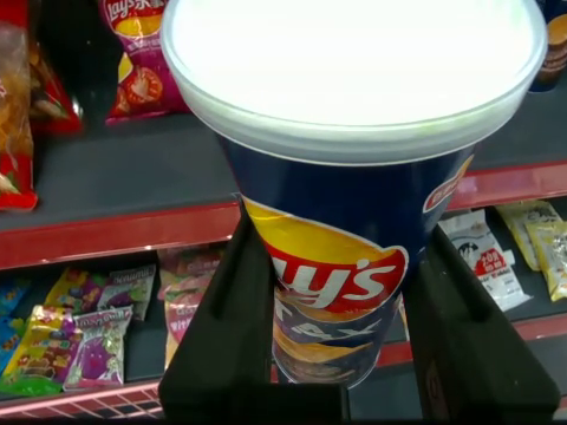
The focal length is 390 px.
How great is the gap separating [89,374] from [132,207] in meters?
0.45

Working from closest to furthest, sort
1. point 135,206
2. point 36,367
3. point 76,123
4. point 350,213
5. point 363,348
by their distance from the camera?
point 350,213 → point 363,348 → point 135,206 → point 76,123 → point 36,367

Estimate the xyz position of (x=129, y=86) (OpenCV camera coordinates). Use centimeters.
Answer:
(-18.9, -15.5, 48.4)

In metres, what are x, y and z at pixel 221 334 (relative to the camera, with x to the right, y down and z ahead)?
(-0.012, 0.023, 0.072)

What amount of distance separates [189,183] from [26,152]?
183 mm

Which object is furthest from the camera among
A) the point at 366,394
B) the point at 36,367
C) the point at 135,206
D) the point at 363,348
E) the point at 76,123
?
the point at 366,394

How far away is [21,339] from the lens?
2.462ft

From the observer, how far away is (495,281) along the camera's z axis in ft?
2.38

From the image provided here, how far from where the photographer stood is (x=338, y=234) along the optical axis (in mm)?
71

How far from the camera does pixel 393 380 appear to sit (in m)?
1.01

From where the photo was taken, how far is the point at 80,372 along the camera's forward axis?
683mm

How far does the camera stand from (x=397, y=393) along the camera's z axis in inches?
39.04

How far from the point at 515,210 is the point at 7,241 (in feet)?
3.08

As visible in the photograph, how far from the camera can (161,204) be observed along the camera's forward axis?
15.30 inches

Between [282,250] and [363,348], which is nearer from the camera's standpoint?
[282,250]

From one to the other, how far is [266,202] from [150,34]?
461 mm

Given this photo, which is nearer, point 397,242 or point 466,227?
point 397,242

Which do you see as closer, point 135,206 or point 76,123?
point 135,206

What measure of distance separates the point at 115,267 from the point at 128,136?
458 mm

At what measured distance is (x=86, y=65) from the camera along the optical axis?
1.900 feet

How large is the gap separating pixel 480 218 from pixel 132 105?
2.308ft

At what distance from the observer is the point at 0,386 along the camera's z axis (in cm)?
69.6

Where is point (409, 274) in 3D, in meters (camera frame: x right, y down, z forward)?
(0.031, 0.015, 0.091)
